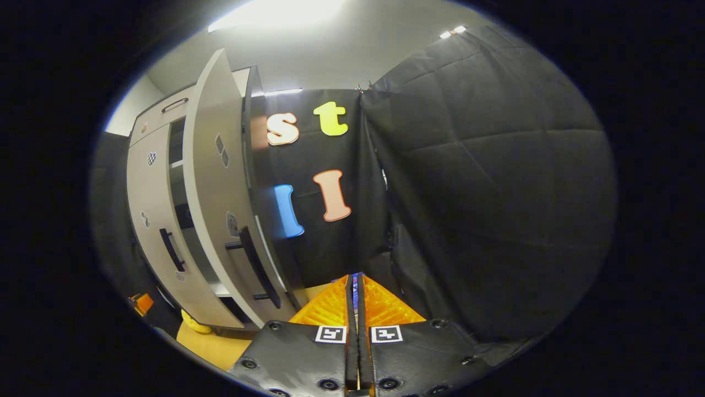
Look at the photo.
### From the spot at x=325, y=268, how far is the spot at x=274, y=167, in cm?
Around 71.9 centimeters

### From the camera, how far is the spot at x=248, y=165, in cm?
Around 32.2 centimeters

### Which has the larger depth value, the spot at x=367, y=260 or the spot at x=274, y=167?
The spot at x=367, y=260

